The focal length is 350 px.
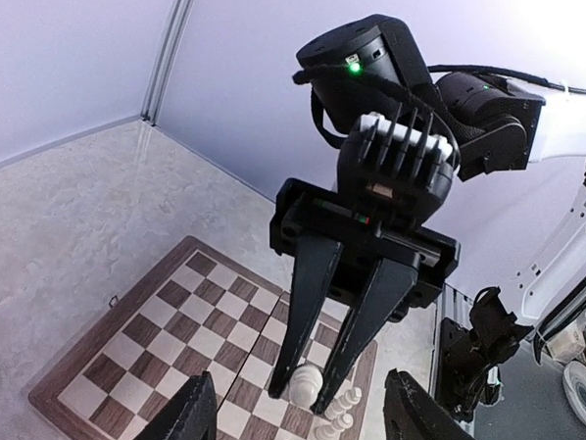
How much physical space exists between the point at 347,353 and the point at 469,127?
0.154m

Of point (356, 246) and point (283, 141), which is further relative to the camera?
point (283, 141)

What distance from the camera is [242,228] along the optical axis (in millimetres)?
540

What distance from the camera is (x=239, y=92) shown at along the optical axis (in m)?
0.652

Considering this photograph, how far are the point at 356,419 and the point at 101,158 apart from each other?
1.778 ft

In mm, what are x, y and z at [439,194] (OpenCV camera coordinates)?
(53, -9, 118)

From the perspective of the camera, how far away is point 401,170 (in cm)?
11.8

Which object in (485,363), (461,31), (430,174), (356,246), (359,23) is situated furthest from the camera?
(461,31)

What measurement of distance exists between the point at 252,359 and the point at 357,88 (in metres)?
0.277

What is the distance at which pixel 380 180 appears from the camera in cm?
12.3

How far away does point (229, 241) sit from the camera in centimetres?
50.4

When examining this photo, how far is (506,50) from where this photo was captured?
17.69 inches

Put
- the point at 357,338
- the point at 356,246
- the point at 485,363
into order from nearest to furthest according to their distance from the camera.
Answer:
the point at 357,338
the point at 356,246
the point at 485,363

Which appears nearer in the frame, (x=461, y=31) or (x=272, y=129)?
(x=461, y=31)

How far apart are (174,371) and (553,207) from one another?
66.8 centimetres

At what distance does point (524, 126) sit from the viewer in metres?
0.195

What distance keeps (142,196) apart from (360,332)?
1.468 ft

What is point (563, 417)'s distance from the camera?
455 millimetres

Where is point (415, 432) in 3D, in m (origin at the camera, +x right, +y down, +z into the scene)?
(0.029, 0.050, 0.067)

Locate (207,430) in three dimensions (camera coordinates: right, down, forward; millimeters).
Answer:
(-25, 61, 85)

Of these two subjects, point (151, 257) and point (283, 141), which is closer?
point (151, 257)

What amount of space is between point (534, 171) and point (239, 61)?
0.594 metres

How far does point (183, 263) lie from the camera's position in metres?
0.401
